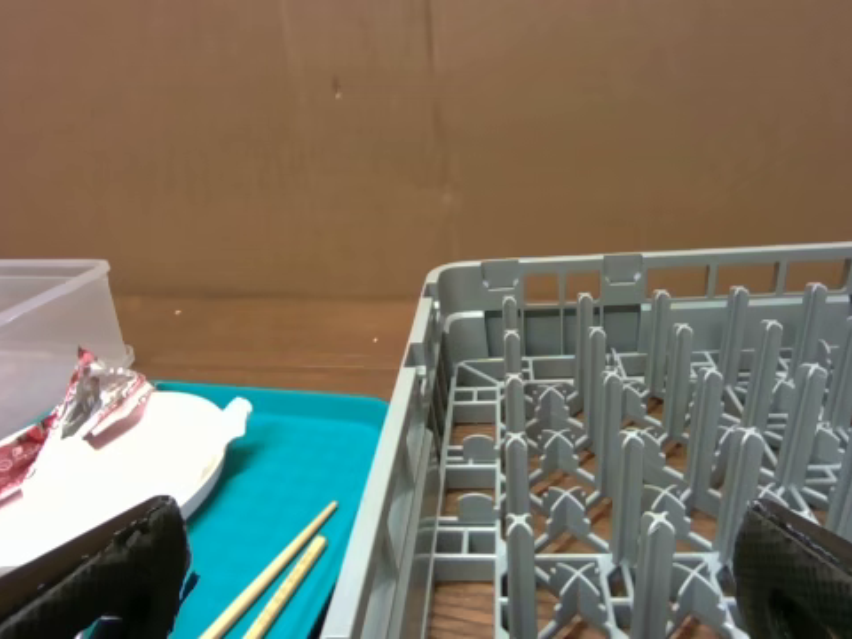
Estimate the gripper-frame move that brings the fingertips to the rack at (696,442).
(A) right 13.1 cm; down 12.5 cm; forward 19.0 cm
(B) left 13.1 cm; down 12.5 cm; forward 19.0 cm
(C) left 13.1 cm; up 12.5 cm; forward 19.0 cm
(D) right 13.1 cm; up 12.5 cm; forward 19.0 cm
A

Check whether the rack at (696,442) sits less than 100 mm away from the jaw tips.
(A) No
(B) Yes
A

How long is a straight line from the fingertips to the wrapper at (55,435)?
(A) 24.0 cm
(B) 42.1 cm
B

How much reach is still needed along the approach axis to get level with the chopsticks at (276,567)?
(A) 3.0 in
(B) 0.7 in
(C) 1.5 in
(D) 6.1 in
D

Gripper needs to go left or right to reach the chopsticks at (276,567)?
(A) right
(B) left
B

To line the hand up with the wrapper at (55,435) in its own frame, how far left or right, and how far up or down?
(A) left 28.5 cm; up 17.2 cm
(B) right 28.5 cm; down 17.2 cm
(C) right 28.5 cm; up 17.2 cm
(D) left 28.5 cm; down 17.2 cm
D

